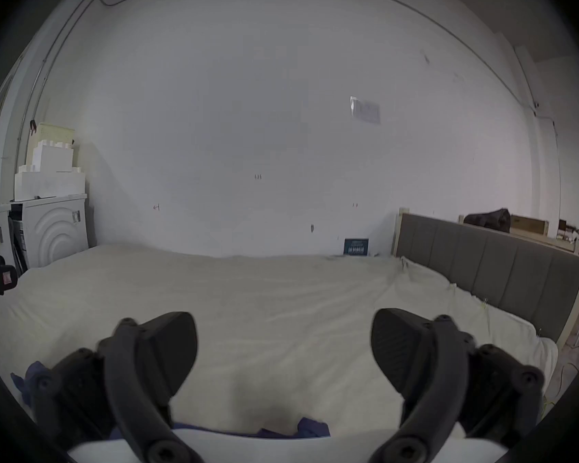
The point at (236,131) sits 1007 millimetres from the camera.
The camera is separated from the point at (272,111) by 1008 millimetres.
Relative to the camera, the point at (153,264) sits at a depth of 809 millimetres.
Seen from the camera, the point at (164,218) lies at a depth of 1051 millimetres.
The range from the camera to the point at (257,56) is 905 millimetres.
